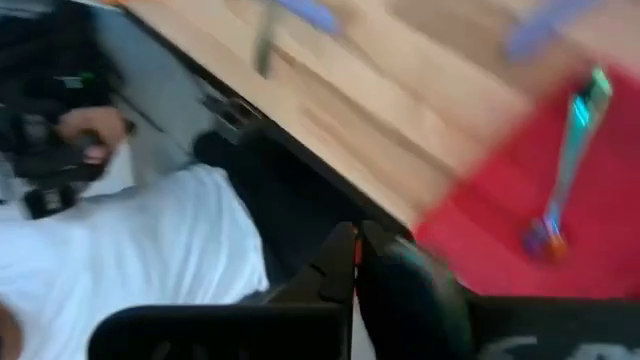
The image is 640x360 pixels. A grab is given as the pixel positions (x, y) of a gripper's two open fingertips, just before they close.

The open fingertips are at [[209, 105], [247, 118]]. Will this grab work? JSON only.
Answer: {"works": false, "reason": "slips"}

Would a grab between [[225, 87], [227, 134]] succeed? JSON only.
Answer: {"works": true}

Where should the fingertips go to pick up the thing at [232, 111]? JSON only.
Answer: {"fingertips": [[242, 152], [247, 100]]}

